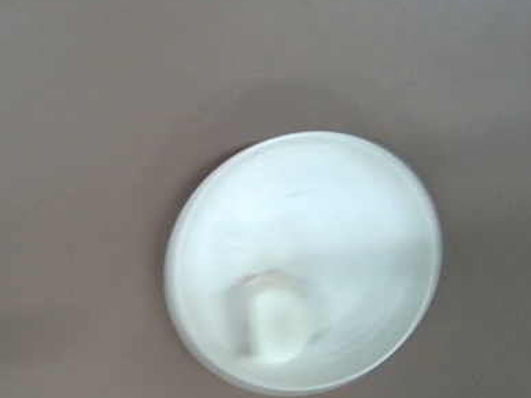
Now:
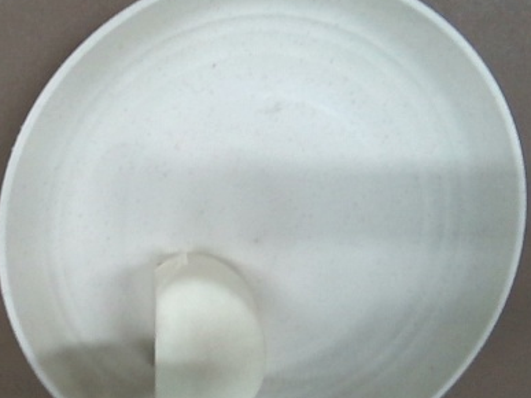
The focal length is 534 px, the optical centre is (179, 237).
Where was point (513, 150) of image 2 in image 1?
[428, 198]
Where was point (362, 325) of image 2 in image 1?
[363, 300]
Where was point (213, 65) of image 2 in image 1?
[264, 177]
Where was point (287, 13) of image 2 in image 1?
[298, 149]
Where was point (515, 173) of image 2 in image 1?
[432, 209]
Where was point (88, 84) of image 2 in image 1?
[205, 199]
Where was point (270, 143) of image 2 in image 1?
[298, 211]
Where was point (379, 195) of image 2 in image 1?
[361, 229]
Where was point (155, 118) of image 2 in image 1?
[237, 207]
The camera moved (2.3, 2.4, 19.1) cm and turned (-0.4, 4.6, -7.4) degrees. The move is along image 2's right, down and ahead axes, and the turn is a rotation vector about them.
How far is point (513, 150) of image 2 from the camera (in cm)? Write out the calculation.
Match in image 1: (428, 198)
Lens distortion: small
With the camera's turn undone = (428, 198) rotated by (0.4, -4.6, 7.4) degrees = (381, 224)
Shift in x = 381 - 513 = -132 px
Pixels from centre = 381 - 179 = 202 px
Depth = (focal length * move right - pixels from centre * move ahead) / shift = (534 * 2.3 - 202 * 19.1) / (-132) = (1228.2 - 3858.2) / (-132) = -2630 / (-132) = 19.9 cm
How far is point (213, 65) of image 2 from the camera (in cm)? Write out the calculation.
Match in image 1: (264, 177)
Lens distortion: small
With the camera's turn undone = (264, 177) rotated by (0.4, -4.6, 7.4) degrees = (228, 182)
Shift in y = 182 - 65 = 117 px
Pixels from centre = 182 - 237 = -55 px
Depth = (focal length * move down - pixels from centre * move ahead) / shift = (534 * 2.4 - (-55) * 19.1) / 117 = (1281.6 - (-1050.5)) / 117 = 2332.1 / 117 = 19.9 cm
